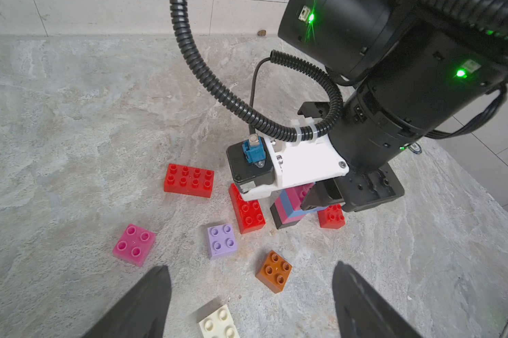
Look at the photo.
How wide is the orange-brown brick at (274, 270), for grasping purposes? -> 3.2 centimeters
What's nearer the camera in this picture, the orange-brown brick at (274, 270) or the cream brick at (220, 322)? -> The cream brick
